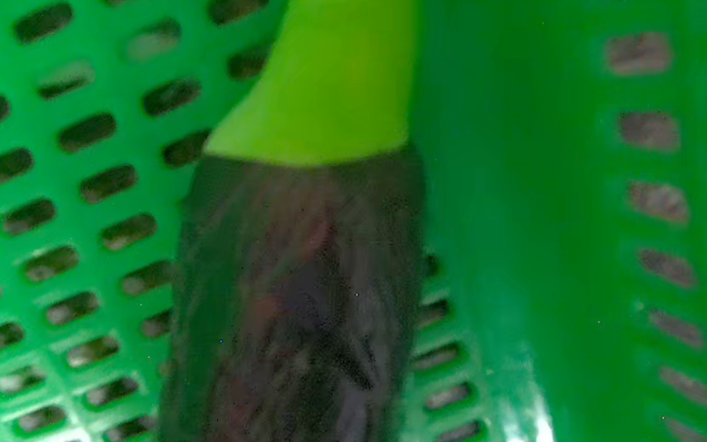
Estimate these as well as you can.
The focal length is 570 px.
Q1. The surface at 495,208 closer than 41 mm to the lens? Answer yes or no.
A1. no

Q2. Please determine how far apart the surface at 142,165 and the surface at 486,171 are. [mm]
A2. It's about 52 mm.

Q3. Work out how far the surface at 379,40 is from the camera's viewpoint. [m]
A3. 0.066 m.

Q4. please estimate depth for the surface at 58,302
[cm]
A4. Depth: 8.0 cm.

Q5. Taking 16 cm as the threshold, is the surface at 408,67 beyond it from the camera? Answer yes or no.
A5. no

